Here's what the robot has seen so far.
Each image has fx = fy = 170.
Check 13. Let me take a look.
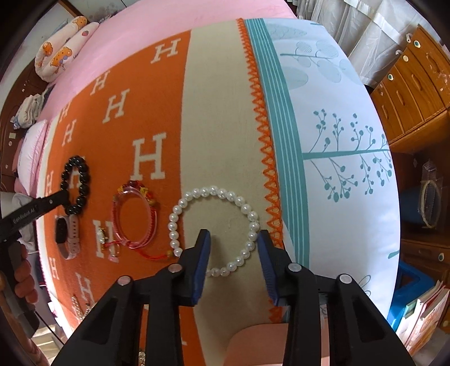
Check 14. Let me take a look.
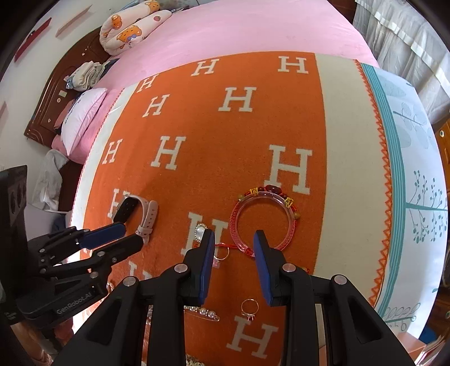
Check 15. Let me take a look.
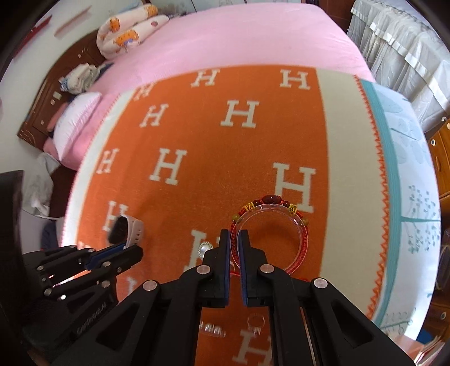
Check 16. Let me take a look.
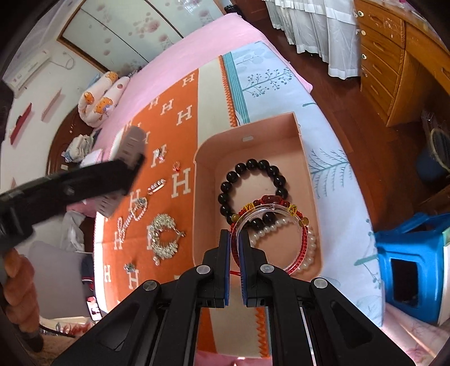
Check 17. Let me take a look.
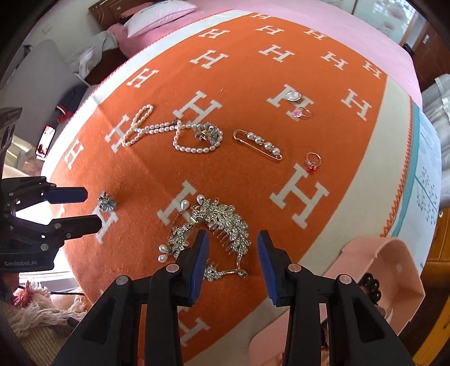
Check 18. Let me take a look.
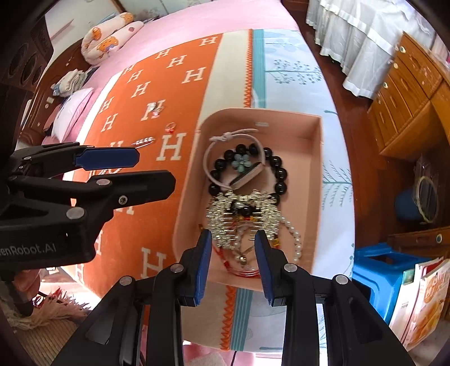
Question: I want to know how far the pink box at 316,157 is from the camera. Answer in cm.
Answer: 16.7

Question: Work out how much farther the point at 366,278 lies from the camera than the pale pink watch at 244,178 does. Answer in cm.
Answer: 20.8

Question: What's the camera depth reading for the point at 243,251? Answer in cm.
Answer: 18.3

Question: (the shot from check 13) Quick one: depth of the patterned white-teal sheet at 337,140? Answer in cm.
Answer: 11.2

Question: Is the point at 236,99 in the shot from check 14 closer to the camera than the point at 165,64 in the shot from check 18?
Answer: yep

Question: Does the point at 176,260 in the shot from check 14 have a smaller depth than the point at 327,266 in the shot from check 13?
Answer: nope

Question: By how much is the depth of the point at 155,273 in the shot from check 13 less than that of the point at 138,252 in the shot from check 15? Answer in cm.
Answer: 2.8

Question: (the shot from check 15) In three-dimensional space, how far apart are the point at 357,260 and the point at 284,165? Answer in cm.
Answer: 12.3

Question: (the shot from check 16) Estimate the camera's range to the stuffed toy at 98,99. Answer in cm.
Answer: 130.5

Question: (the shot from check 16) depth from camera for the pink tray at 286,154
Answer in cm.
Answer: 21.5

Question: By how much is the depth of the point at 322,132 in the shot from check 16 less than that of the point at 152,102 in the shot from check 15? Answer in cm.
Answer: 5.8

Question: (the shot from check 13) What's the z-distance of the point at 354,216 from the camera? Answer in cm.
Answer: 10.4

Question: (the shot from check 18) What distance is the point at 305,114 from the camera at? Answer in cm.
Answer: 16.2

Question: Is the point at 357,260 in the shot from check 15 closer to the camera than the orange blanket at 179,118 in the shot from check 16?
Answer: yep

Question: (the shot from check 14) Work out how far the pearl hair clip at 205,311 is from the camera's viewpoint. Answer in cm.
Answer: 14.5

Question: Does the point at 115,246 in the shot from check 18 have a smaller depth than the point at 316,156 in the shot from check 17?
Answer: nope

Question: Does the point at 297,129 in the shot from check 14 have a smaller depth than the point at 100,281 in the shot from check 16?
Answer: yep

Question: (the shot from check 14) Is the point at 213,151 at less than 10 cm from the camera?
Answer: nope

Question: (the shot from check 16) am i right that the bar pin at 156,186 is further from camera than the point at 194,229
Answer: yep

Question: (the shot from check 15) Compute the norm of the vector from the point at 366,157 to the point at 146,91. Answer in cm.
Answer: 39.9

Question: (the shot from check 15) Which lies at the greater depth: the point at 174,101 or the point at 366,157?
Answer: point at 174,101

